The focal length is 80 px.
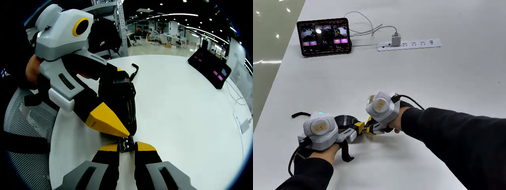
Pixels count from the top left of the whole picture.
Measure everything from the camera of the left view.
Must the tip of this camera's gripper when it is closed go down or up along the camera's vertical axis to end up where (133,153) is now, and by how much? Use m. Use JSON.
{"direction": "down", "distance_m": 0.023}

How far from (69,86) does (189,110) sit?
222 mm

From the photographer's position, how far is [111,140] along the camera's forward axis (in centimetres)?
13.8

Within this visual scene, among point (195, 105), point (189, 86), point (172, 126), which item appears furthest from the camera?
point (189, 86)

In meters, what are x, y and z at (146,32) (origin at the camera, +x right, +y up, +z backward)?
(1.016, 3.592, -3.201)

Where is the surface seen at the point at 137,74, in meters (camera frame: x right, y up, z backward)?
(0.031, 0.084, -0.254)

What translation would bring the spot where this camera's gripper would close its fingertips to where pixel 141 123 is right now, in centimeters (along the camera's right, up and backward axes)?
(2.2, 2.0, -2.3)

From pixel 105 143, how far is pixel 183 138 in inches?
5.77

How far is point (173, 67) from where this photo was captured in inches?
10.92

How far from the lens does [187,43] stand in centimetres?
305.5

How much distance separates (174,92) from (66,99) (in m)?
0.220

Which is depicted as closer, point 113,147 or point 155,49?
point 113,147

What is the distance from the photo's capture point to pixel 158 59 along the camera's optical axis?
33.0 cm

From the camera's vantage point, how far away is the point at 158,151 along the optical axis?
0.367 feet

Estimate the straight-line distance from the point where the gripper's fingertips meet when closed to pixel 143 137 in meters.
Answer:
0.025

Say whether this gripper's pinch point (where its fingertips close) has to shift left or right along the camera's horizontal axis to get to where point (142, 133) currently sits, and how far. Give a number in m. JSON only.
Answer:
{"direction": "right", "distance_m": 0.022}

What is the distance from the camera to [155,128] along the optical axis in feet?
0.457

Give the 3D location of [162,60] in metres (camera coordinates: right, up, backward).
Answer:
(0.158, 0.184, -0.324)

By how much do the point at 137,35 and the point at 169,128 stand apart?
448.1 cm

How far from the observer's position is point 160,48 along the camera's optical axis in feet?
8.527

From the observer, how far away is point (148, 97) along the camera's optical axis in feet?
0.610

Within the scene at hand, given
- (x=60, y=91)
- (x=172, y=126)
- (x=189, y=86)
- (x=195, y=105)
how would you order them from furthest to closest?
(x=189, y=86) > (x=195, y=105) > (x=172, y=126) > (x=60, y=91)

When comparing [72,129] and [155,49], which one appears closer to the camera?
[72,129]

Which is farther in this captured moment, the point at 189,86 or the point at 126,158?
the point at 189,86

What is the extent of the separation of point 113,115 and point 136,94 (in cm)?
11.6

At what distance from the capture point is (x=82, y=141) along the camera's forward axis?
0.137 meters

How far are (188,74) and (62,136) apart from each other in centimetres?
44.1
